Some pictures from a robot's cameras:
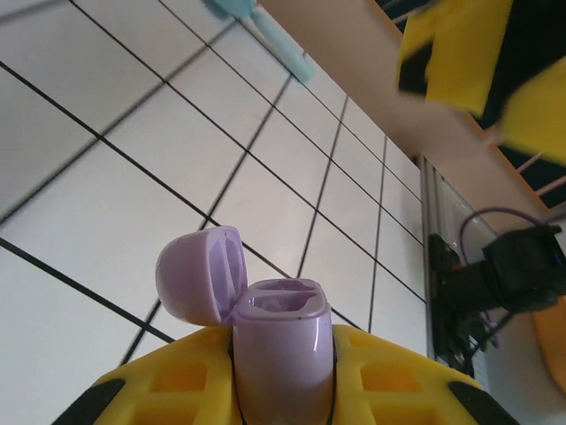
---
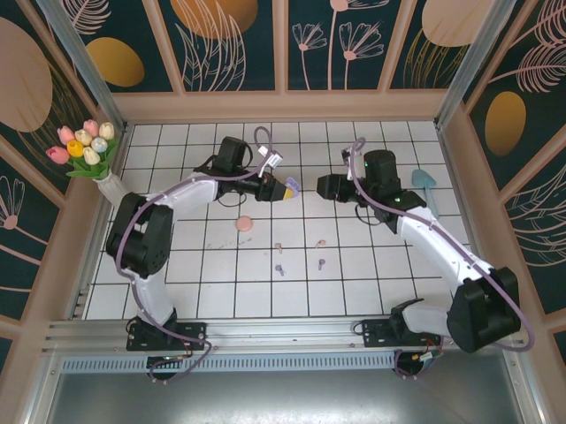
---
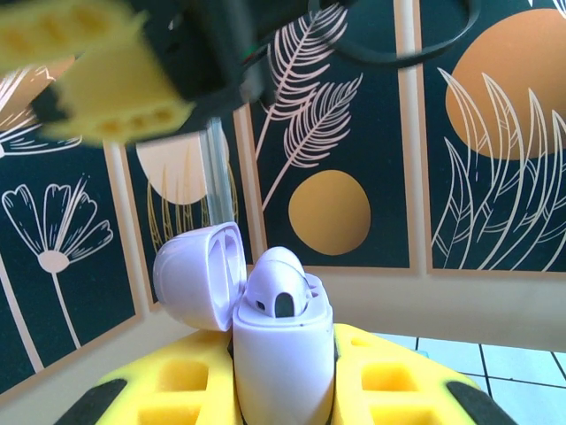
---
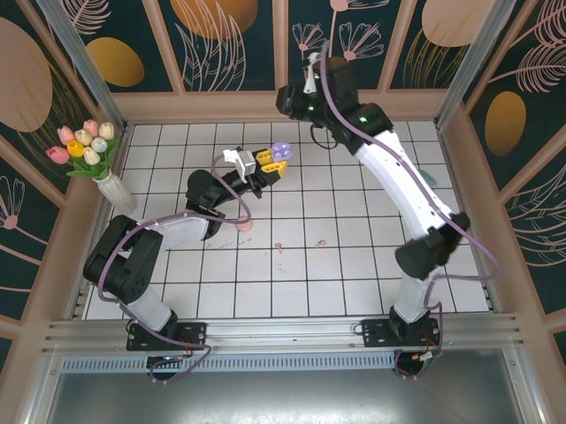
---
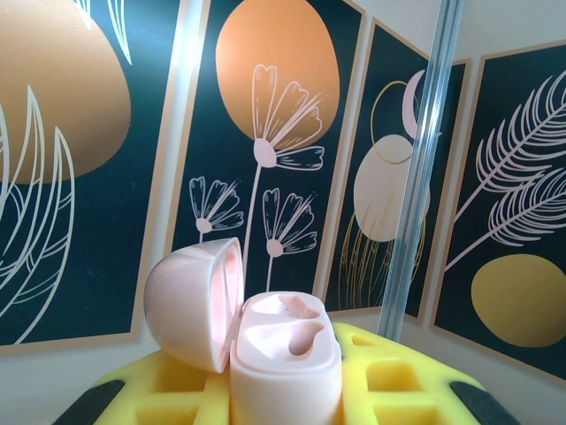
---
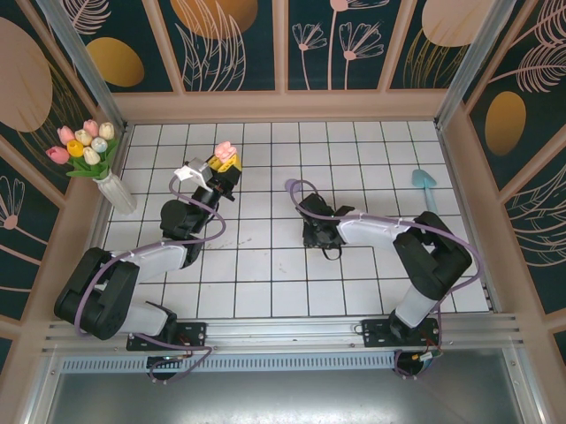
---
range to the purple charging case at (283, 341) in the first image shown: 6.2 centimetres.
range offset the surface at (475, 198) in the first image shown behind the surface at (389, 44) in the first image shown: 14.7 centimetres.
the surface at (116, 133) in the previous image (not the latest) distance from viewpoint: 45.4 centimetres.
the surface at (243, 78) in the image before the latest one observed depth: 55.1 centimetres.
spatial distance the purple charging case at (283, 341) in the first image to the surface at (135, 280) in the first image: 19.2 centimetres.
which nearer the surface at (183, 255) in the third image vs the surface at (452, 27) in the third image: The surface at (183, 255) in the third image.
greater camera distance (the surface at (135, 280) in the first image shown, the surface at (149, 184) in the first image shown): The surface at (149, 184) in the first image shown.
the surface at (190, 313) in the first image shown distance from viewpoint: 7.3 centimetres.
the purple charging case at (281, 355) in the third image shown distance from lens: 6.0 centimetres.
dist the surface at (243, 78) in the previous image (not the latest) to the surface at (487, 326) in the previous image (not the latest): 68.0 centimetres.
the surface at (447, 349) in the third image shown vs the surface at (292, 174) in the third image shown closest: The surface at (447, 349) in the third image shown.
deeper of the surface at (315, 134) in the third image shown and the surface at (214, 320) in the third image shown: The surface at (315, 134) in the third image shown.
